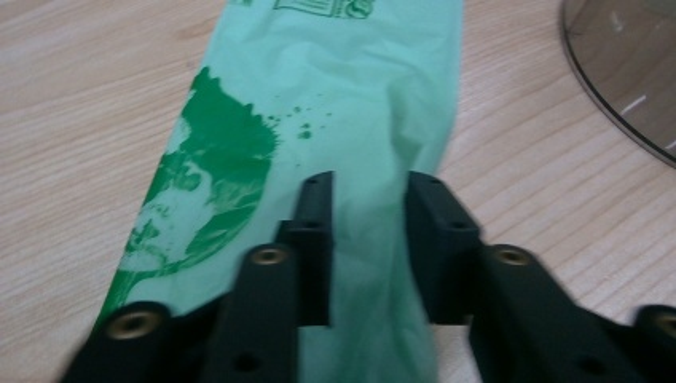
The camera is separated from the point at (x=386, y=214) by 9.7 centimetres.
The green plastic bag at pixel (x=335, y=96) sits 13.2 centimetres from the camera.
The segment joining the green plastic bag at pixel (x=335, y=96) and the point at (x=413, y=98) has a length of 3.0 centimetres.
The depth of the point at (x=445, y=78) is 13.5 centimetres.
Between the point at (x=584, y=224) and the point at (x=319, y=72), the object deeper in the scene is the point at (x=319, y=72).
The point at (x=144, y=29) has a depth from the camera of 14.8 centimetres.
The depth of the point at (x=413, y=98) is 13.0 centimetres.
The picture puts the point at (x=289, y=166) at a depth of 12.1 centimetres.
